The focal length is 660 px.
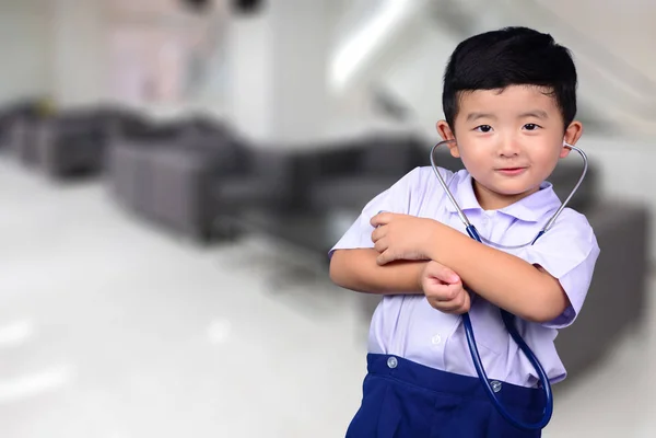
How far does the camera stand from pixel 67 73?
34.4 feet

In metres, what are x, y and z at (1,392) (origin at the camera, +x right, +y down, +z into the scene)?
(-1.18, 0.63, 2.38)

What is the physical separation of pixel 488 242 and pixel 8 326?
300 cm

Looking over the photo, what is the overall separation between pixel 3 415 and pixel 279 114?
407 centimetres

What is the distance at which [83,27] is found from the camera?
1046 cm

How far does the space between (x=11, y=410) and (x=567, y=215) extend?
2.22 meters

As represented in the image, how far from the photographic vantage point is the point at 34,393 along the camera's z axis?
239 cm

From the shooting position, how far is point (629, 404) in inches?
69.1

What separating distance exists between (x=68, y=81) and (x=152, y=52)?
1726 mm

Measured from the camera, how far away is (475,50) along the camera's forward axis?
54cm

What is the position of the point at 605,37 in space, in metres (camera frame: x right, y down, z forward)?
(0.38, -0.25, 0.90)

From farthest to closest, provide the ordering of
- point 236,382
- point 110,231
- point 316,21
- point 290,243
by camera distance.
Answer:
point 316,21, point 110,231, point 290,243, point 236,382

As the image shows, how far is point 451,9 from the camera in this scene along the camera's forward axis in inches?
143

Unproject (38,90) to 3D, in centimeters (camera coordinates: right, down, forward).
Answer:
(-485, -215, 1105)

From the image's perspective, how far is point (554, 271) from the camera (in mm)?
530

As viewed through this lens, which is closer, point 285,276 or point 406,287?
point 406,287

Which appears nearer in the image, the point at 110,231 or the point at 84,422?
the point at 84,422

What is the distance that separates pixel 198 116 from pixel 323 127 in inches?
69.3

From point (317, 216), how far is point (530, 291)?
9.79 feet

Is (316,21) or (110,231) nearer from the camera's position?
(110,231)

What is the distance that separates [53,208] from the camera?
5.90 m

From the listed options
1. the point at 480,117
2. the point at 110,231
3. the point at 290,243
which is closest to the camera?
the point at 480,117

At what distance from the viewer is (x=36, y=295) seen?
3.51 meters
